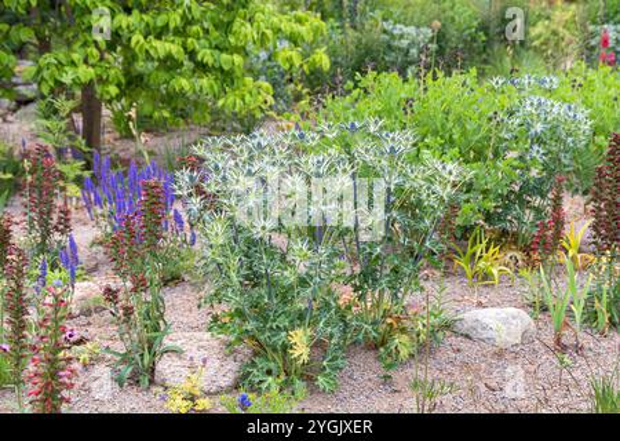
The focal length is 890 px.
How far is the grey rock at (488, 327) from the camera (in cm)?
432.4
